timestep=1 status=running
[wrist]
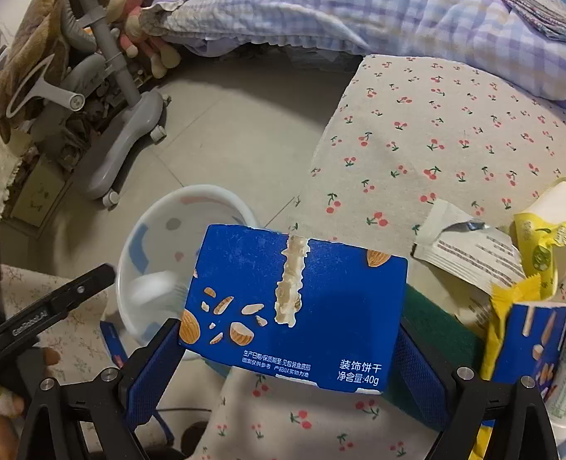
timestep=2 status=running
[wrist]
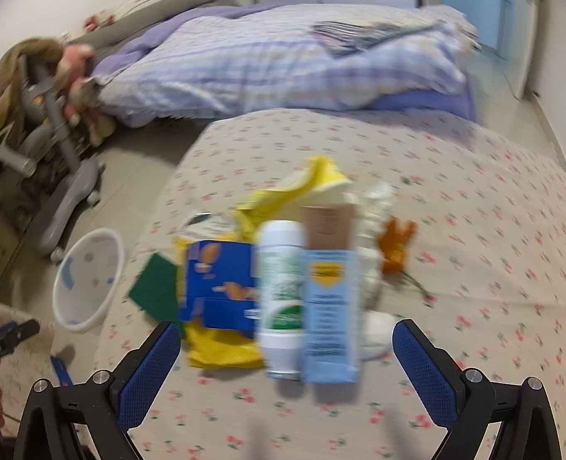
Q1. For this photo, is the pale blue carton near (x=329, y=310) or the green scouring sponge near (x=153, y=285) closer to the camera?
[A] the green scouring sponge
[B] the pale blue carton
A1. B

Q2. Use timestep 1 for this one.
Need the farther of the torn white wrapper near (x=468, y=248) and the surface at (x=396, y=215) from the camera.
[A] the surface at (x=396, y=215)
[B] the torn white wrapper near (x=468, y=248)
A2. A

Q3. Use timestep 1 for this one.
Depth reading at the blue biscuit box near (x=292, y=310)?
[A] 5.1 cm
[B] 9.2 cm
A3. B

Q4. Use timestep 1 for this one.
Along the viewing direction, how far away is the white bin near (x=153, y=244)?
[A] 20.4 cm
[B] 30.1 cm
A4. B

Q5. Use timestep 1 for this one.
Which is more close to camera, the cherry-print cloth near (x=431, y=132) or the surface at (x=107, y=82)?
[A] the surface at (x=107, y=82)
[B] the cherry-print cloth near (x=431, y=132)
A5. B

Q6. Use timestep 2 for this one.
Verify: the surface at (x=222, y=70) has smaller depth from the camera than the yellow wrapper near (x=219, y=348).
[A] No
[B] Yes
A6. A

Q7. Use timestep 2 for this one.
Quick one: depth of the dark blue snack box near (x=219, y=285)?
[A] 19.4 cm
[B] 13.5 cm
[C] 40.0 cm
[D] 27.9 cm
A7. A

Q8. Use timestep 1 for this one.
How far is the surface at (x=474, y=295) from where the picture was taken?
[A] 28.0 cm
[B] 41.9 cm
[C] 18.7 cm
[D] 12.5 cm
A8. D

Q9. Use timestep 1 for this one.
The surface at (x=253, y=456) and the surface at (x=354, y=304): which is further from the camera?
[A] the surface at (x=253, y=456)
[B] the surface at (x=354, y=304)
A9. A

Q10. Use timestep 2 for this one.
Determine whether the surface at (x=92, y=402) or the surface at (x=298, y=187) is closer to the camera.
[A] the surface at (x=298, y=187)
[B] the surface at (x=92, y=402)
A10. B

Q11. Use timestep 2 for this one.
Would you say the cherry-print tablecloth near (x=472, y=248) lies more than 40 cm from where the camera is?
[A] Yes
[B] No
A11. B

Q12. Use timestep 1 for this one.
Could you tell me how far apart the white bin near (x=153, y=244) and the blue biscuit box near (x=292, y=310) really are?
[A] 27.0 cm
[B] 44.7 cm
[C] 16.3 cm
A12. A

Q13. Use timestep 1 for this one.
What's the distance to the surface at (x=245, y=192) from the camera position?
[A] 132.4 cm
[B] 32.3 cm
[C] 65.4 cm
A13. C

